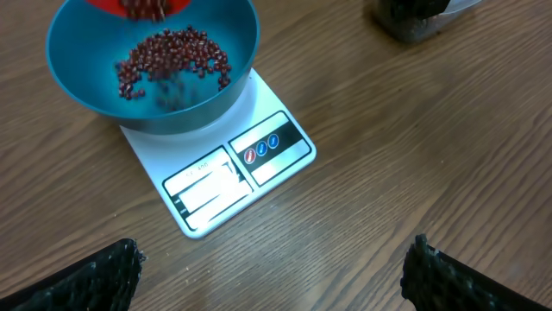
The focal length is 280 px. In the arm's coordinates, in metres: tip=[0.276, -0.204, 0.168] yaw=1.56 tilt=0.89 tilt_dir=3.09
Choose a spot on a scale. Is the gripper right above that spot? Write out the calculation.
Scale: at (246, 173)
Spot straight below the gripper: (264, 273)
Error right in the image ≈ -0.021 m
Error up in the image ≈ 0.090 m
Image right, in the arm's axes = (cos(yaw), sin(yaw)) = (cos(1.56), sin(1.56)) = (0.011, 1.000)
Image up, in the arm's axes = (-sin(yaw), cos(yaw)) = (-1.000, 0.011)
Move = error right · image right + error up · image up = -0.021 · (0.011, 1.000) + 0.090 · (-1.000, 0.011) = (-0.090, -0.020) m
Goal = tip + move = (0.276, -0.204) + (-0.090, -0.020) = (0.186, -0.224) m
Distance to move = √((-0.090)² + (-0.020)²) = 0.092 m
Lined up (within 0.02 m)? 0.092 ≥ 0.02, so no
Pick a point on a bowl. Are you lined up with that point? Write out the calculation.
Bowl: at (73, 73)
Spot straight below the gripper: (264, 273)
Error right in the image ≈ -0.163 m
Error up in the image ≈ 0.145 m
Image right, in the arm's axes = (cos(yaw), sin(yaw)) = (cos(1.56), sin(1.56)) = (0.011, 1.000)
Image up, in the arm's axes = (-sin(yaw), cos(yaw)) = (-1.000, 0.011)
Move = error right · image right + error up · image up = -0.163 · (0.011, 1.000) + 0.145 · (-1.000, 0.011) = (-0.147, -0.161) m
Goal = tip + move = (0.276, -0.204) + (-0.147, -0.161) = (0.129, -0.365) m
Distance to move = √((-0.147)² + (-0.161)²) = 0.218 m
Lined up (within 0.02 m)? 0.218 ≥ 0.02, so no
